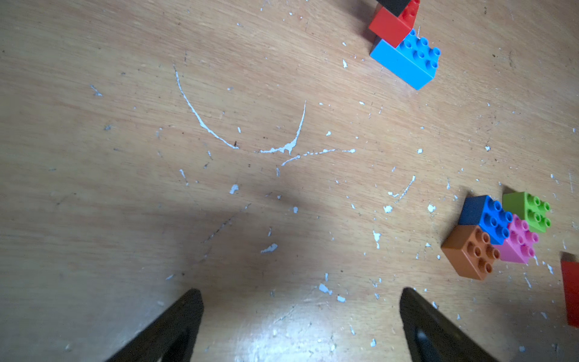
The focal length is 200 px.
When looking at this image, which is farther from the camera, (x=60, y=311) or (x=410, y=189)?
(x=410, y=189)

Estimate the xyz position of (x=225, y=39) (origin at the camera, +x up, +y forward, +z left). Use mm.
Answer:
(105, 159, 55)

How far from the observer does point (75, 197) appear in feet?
0.375

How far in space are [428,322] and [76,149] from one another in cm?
19.3

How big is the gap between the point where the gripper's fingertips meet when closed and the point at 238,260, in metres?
0.054

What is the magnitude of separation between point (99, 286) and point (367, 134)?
0.211 meters

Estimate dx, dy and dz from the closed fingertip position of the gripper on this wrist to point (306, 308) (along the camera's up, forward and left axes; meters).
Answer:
(-0.032, 0.047, -0.007)

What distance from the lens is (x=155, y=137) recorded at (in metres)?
0.132

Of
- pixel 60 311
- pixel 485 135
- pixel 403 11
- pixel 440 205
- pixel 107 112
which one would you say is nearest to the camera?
pixel 60 311

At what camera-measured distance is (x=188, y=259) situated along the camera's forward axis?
12.6cm

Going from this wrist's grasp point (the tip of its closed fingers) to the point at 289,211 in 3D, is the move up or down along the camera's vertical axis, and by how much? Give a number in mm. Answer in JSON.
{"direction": "up", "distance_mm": 31}

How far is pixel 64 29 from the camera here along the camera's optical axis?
0.127 m

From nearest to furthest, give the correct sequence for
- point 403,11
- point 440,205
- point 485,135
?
point 403,11, point 440,205, point 485,135

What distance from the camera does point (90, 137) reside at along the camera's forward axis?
0.121 m

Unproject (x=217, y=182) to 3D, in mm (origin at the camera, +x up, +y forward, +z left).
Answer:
(0, 138, 54)

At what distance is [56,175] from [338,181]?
0.584 ft

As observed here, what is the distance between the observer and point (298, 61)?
0.176 metres

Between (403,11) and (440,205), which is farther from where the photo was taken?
(440,205)

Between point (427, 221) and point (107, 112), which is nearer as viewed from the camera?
point (107, 112)

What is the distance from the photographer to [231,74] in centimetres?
15.5

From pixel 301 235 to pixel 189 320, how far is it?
83mm

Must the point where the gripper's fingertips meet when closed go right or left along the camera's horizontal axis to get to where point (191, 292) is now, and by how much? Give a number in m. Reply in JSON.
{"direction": "left", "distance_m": 0.046}

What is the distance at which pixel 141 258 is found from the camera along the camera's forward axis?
118mm

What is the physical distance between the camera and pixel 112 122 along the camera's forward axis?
12.6 centimetres

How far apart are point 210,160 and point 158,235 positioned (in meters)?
0.053

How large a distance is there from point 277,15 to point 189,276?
204 mm

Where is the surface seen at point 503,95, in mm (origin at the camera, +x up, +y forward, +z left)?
(108, 264, -271)
